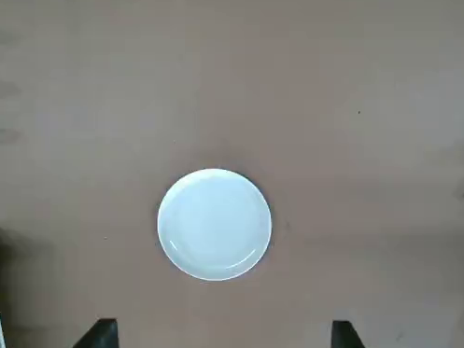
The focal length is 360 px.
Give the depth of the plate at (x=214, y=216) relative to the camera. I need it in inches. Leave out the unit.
23.4
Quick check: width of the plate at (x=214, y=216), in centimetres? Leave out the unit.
18.4
